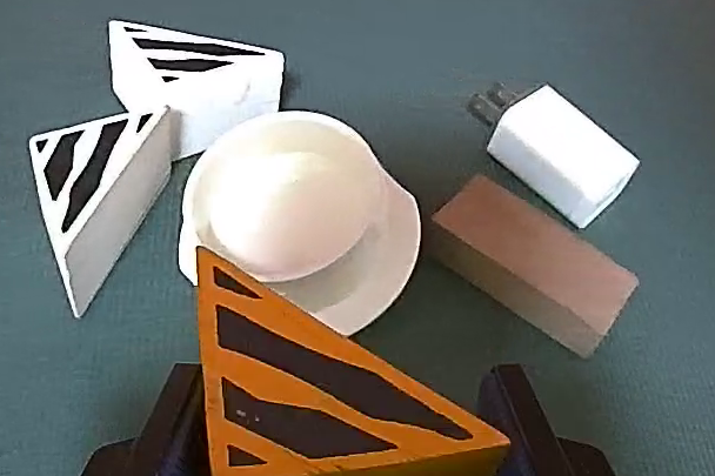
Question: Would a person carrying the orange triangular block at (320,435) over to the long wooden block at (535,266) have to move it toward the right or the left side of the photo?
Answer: Right.

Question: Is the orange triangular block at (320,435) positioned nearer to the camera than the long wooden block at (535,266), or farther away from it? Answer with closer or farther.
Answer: Closer.

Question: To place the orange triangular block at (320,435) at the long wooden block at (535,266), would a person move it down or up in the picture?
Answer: Up.

